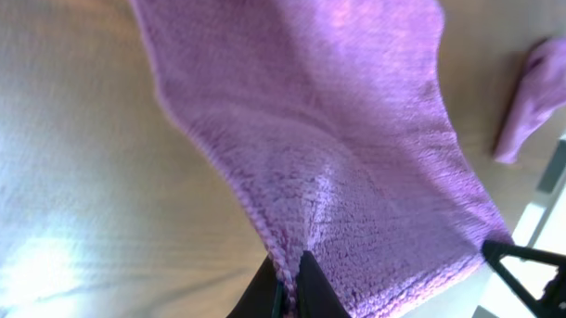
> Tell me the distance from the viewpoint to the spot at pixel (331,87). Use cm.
Roughly 27.1 cm from the viewpoint.
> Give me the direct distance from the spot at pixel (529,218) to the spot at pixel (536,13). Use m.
Around 0.567 m, point to point.
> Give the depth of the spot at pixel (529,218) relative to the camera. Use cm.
About 78.1 cm from the camera.
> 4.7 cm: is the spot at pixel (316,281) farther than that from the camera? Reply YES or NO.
YES
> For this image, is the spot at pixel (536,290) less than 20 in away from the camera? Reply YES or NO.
YES
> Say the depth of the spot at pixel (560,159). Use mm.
Approximately 760 mm.
